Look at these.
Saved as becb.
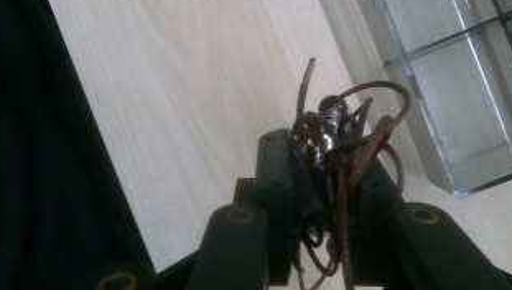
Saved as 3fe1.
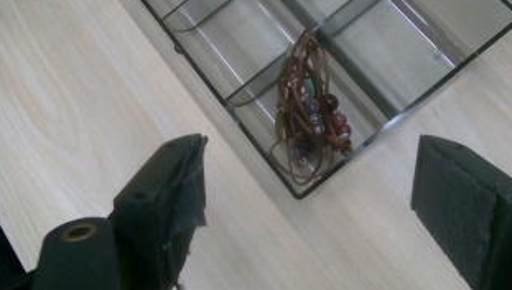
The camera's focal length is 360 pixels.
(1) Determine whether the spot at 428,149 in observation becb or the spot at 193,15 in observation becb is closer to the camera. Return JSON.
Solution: {"result": "spot at 428,149 in observation becb"}
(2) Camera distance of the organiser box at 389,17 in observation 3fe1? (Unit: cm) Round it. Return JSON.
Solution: {"result_cm": 20}
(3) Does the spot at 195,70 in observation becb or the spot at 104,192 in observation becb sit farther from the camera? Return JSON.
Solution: {"result": "spot at 104,192 in observation becb"}
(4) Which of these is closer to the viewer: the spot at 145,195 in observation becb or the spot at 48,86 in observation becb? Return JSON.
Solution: {"result": "spot at 145,195 in observation becb"}
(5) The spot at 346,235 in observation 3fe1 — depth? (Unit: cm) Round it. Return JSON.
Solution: {"result_cm": 19}
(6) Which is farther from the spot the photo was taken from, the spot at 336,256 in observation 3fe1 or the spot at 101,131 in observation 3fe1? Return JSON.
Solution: {"result": "spot at 101,131 in observation 3fe1"}
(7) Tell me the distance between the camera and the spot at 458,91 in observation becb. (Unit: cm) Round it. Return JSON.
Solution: {"result_cm": 18}
